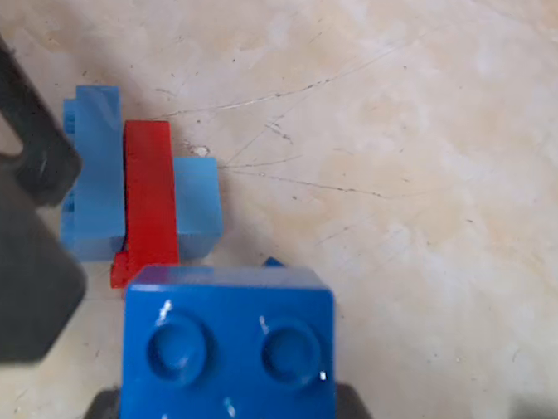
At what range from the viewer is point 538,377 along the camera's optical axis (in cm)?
29.4

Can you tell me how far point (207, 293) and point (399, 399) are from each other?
20.0cm

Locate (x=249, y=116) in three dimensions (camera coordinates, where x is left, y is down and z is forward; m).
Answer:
(0.017, -0.047, 0.290)

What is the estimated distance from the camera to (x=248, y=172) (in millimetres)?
278

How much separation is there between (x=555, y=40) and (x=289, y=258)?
26.4 centimetres

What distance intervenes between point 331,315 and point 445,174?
250mm

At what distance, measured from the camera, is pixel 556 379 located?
0.974 ft

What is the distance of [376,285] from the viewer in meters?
0.281

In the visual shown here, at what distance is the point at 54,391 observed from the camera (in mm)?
215

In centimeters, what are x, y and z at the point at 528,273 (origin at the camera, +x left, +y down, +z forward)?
(-12.8, 2.8, 31.5)

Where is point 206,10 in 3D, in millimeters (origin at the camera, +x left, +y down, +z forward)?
(42, -107, 306)

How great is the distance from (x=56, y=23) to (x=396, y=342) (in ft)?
0.724

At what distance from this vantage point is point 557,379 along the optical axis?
29.7cm

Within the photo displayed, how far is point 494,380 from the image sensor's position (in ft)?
0.935

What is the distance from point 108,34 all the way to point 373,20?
168mm

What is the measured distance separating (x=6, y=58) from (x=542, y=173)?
12.18 inches

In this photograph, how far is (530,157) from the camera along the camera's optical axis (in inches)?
13.73

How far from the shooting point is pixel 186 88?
0.283m
